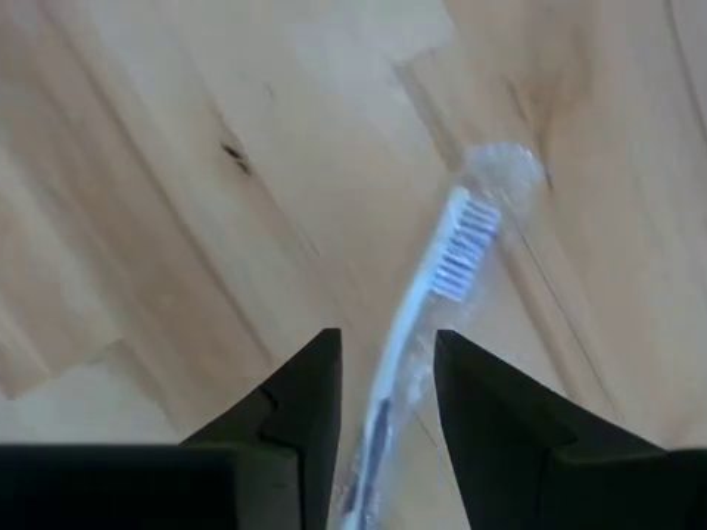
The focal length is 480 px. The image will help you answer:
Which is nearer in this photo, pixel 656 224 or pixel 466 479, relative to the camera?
pixel 466 479

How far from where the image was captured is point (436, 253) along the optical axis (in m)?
0.145

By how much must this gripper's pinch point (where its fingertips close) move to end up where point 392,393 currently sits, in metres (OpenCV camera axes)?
(0.004, 0.022, 0.041)

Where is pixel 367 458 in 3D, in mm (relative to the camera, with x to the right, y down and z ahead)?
(4, 62, 154)

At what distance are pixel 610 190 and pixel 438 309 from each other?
0.063 meters

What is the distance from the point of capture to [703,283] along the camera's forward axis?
151 millimetres

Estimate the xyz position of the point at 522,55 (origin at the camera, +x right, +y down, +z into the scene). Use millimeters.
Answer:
(48, -60, 137)

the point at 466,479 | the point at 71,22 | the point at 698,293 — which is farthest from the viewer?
the point at 698,293

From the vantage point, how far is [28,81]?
13.1cm

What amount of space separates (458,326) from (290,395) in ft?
0.287

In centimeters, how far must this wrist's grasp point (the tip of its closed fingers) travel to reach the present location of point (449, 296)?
4.4

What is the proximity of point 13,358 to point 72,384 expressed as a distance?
0.019 meters

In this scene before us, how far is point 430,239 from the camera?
0.472 feet

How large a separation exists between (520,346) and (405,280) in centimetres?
4.2

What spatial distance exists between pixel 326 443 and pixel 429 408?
0.082m

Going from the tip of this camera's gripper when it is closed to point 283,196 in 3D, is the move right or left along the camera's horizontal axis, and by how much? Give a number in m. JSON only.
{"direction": "left", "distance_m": 0.029}

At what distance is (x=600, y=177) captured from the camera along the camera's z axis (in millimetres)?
144

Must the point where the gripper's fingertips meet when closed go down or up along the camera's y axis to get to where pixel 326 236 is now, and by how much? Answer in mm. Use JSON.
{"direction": "up", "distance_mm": 28}

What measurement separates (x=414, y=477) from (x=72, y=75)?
15.9cm

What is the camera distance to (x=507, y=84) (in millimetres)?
138

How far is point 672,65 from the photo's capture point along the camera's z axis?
14.0 centimetres

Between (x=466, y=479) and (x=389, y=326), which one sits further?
(x=389, y=326)

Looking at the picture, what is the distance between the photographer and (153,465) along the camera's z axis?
1.37 inches

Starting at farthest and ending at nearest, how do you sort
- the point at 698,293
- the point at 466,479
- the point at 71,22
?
the point at 698,293 > the point at 71,22 > the point at 466,479

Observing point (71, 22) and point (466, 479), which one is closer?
point (466, 479)

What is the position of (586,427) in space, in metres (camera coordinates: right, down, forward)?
(0.031, 0.022, 0.064)

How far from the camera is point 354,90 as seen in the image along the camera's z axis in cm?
13.6
